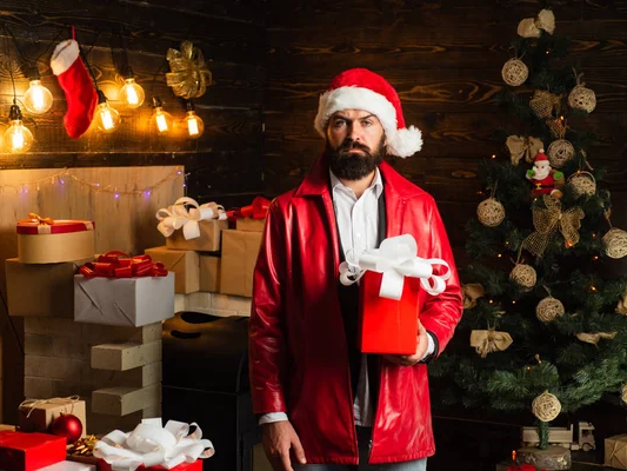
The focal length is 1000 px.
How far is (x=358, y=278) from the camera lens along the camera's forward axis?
7.46 feet

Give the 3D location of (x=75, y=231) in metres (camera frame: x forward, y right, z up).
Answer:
(3.51, -0.83, 0.01)

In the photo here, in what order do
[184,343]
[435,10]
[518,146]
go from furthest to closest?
[435,10] → [518,146] → [184,343]

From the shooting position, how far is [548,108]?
411 cm

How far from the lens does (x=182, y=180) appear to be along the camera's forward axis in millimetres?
4631

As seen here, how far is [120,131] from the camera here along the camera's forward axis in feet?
13.9

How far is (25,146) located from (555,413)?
88.4 inches

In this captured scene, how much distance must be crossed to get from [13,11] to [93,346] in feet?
4.17

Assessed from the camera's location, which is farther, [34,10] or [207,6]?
[207,6]

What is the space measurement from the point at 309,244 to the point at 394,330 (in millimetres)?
337

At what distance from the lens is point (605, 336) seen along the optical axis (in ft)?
13.0

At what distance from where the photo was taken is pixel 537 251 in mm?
4099

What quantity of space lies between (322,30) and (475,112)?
3.13ft

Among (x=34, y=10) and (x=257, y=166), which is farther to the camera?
(x=257, y=166)

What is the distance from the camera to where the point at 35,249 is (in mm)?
3376

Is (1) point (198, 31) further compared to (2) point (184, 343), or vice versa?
(1) point (198, 31)

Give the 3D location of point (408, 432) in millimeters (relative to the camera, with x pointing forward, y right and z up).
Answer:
(2364, 225, -464)

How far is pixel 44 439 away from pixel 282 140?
3043 millimetres

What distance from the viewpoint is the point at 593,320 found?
3.98m

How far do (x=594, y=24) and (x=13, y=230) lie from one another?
277cm

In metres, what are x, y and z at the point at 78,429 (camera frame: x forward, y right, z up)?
(2.73, -0.64, -0.53)

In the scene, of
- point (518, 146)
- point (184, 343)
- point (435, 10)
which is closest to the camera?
point (184, 343)

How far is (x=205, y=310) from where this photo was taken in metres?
4.14
